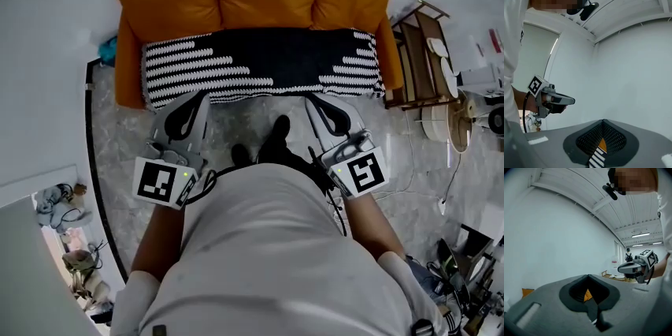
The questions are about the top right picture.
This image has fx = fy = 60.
Estimate how far the spot at pixel x=577, y=53 lies from the spot at pixel x=557, y=89 in the physical scene.
=> roughly 40.0 in
How much more distant from the viewpoint is the spot at pixel x=621, y=97 than the spot at pixel x=660, y=81?
=> roughly 18.3 in
What's the distance to the spot at pixel x=547, y=84 from the camera position?
=> roughly 10.3 in
distance camera the spot at pixel x=557, y=89
=> roughly 53.3 in
Need depth of the spot at pixel x=637, y=115 from the camera.
=> roughly 24.7 in
Q: distance between the spot at pixel x=604, y=58 and the spot at pixel x=621, y=97?
=> roughly 42.9 in
Checking: how far is the spot at pixel x=604, y=58 from my camera right now?
=> roughly 59.8 in
The spot at pixel x=577, y=53 is less than 30 in from camera, true?
=> no
